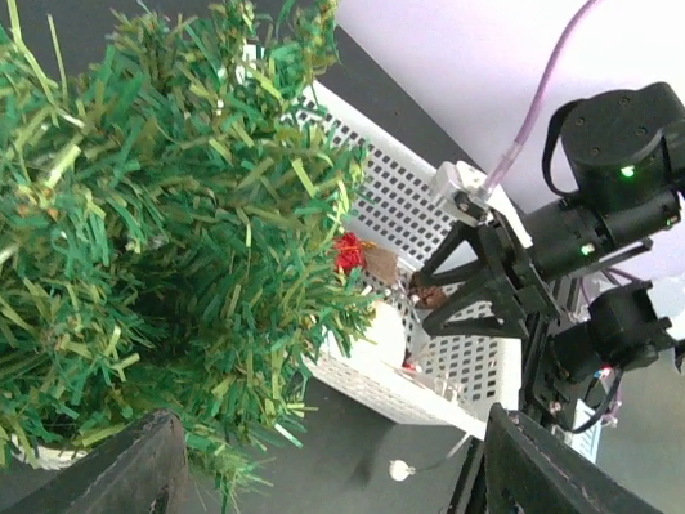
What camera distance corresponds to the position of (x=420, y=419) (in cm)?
44.3

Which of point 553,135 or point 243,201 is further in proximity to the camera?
point 553,135

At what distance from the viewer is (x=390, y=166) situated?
52.9 cm

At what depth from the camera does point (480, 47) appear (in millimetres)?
796

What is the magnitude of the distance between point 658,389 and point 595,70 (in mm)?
499

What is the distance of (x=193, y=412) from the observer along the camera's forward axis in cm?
17.3

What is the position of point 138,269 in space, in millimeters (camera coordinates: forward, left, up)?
(187, 76, -5)

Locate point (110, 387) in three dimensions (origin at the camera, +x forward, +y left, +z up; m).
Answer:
(0.164, 0.077, -0.043)

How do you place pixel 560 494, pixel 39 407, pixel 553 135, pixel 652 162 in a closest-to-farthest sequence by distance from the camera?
1. pixel 560 494
2. pixel 39 407
3. pixel 652 162
4. pixel 553 135

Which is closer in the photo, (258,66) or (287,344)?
(258,66)

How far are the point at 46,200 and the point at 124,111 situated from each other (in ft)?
0.15

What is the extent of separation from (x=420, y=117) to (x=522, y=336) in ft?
1.65

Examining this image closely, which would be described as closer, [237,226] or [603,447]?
[237,226]

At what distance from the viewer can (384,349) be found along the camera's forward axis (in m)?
0.47

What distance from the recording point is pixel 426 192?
1.777ft

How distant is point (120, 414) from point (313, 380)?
0.948 ft

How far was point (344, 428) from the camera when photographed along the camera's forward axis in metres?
0.44

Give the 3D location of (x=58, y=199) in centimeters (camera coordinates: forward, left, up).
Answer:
(11.4, 6.5, 1.3)

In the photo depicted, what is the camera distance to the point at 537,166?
855mm

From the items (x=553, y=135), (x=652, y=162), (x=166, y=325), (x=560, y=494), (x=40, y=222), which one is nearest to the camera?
(x=560, y=494)

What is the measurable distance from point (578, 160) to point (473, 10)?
552mm

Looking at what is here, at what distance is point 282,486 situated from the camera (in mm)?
382

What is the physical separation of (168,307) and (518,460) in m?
0.15
